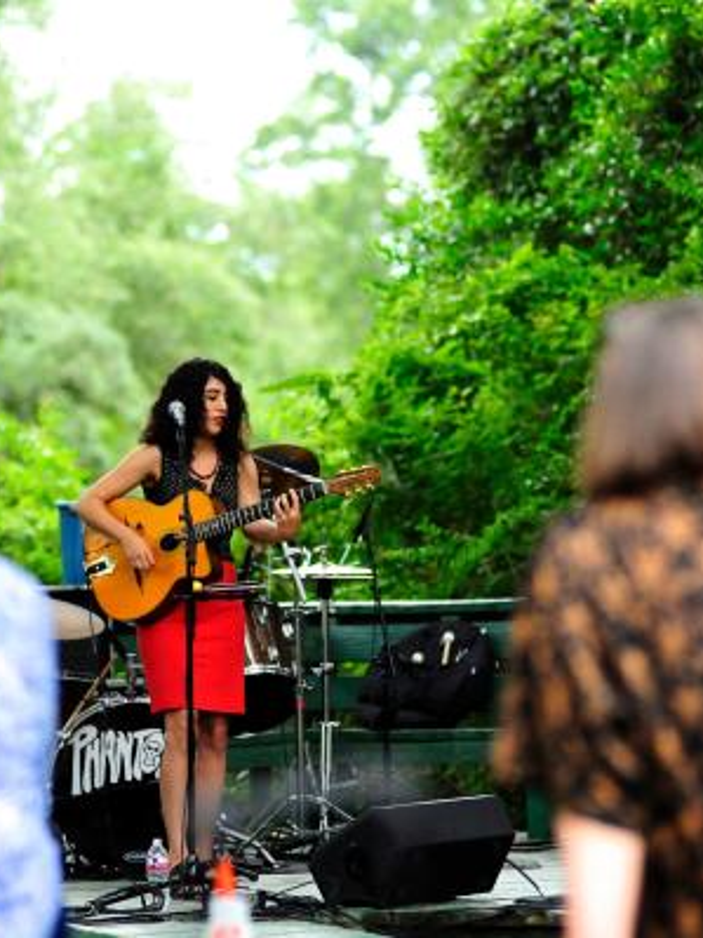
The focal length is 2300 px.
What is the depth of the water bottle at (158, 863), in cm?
912.5
